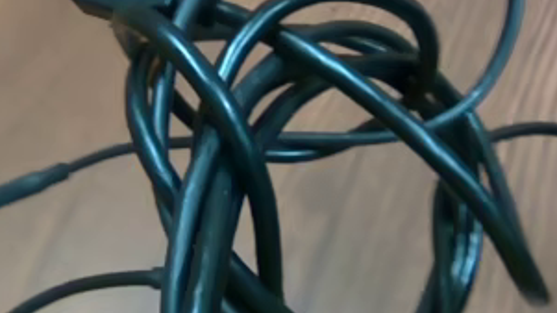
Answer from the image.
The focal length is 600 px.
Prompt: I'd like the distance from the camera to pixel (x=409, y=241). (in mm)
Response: 434

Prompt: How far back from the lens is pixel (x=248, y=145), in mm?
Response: 100

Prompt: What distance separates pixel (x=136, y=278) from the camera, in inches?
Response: 17

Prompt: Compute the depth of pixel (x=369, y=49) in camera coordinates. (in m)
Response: 0.13

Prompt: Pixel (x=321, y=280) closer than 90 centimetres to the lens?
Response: Yep.

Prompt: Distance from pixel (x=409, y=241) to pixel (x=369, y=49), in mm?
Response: 321

